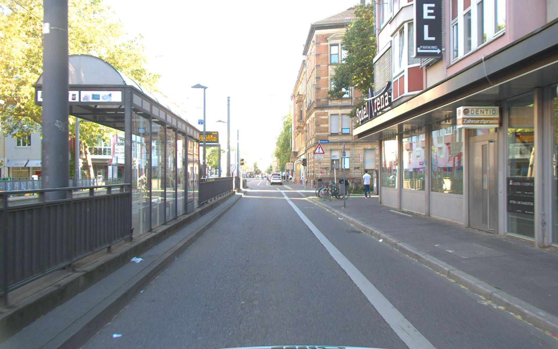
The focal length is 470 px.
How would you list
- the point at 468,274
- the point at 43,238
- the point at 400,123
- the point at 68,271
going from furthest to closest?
the point at 400,123, the point at 468,274, the point at 68,271, the point at 43,238

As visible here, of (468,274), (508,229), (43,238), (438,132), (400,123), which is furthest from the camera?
(438,132)

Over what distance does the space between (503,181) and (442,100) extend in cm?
247

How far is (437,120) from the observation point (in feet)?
49.2

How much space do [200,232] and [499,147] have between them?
24.3 feet

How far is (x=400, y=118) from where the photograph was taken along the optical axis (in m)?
15.7

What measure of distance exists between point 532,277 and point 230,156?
32.3m

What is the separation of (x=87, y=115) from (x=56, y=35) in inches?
192

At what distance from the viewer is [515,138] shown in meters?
10.6

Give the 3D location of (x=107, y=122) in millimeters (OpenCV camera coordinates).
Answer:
(-4231, -1111, 11245)

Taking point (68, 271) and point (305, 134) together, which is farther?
point (305, 134)

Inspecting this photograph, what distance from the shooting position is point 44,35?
560 centimetres

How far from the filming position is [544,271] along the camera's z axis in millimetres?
7128

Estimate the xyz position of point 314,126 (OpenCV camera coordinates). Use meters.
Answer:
(3.55, -4.90, 53.83)

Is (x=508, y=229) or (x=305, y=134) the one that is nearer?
(x=508, y=229)

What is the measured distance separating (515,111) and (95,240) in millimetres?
9208

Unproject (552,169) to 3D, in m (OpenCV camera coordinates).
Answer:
(5.13, -0.03, 8.96)

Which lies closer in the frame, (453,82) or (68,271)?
(68,271)

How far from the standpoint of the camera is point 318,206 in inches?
985

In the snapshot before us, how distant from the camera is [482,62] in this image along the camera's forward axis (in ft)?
30.4

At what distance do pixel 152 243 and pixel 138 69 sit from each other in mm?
38188

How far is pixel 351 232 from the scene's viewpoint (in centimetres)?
1367

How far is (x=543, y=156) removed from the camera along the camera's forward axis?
29.9ft
